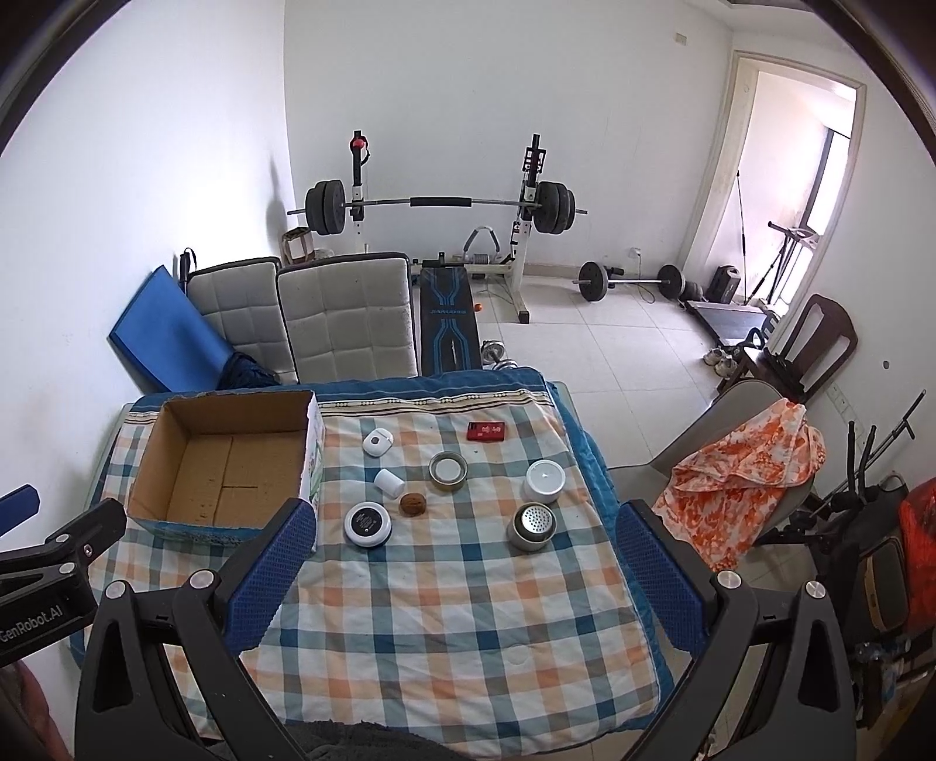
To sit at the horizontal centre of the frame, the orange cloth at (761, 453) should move left.
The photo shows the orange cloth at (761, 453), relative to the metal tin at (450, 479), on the right.
